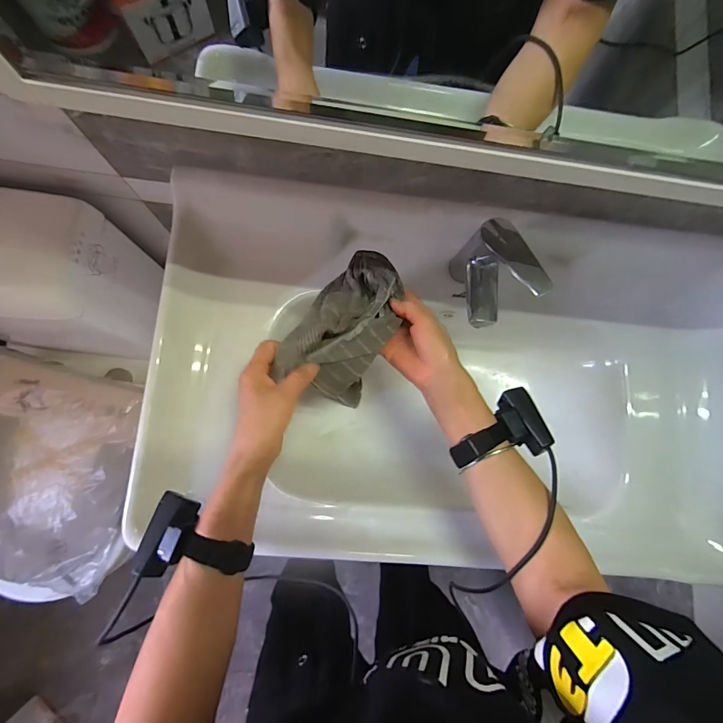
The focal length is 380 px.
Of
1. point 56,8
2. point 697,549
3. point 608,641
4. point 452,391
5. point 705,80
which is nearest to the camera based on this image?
point 608,641

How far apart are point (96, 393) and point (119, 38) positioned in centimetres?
154.2

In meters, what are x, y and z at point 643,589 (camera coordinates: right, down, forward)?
(0.516, 0.418, 0.699)

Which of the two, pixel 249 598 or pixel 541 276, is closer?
pixel 541 276

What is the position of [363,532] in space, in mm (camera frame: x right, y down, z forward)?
(2, 223, 496)

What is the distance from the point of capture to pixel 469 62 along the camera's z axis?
0.675 metres

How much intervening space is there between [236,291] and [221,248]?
6.4 cm

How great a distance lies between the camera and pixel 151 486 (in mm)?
467

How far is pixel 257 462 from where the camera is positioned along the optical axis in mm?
359

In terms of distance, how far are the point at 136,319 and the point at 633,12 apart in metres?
1.338

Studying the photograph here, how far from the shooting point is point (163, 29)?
57.31 inches

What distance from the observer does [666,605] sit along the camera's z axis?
0.646 meters

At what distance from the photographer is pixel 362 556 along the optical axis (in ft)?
1.577

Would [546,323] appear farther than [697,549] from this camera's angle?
Yes

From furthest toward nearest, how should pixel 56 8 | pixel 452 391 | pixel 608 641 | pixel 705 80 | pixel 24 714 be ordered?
pixel 56 8 → pixel 24 714 → pixel 705 80 → pixel 452 391 → pixel 608 641

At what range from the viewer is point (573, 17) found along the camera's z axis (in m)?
0.434

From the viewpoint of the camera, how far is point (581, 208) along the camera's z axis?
1.739 feet

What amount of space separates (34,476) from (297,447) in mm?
623

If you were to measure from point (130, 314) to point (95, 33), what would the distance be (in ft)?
4.939

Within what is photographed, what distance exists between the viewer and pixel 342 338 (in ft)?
1.348

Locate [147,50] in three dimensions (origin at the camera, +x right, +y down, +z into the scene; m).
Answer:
(-0.835, -1.214, 1.491)

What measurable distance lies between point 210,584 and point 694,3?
4.084 ft

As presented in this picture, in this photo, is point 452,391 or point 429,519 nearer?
point 452,391
